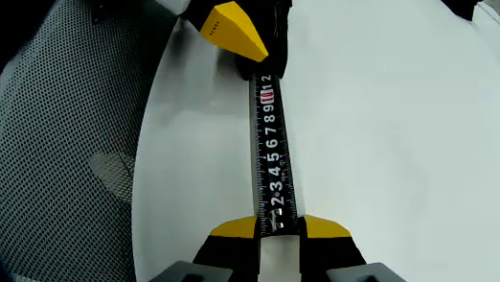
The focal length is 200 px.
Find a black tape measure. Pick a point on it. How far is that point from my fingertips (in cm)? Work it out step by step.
Where the fingertips would meet: at (286, 207), depth: about 12.5 cm
Black tape measure: at (277, 212), depth: about 10.9 cm
Ahead = object depth - fingertip depth = 10.9 - 12.5 = -1.6 cm
Right of the fingertips: about -0.6 cm
Down from the fingertips: about -0.5 cm
Total distance = sqrt(ahead^2 + right^2 + down^2) = sqrt((-1.6)^2 + (-0.6)^2 + (-0.5)^2) = 1.8 cm
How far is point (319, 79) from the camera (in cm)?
17.9
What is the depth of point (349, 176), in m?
0.139
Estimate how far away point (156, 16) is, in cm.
22.7
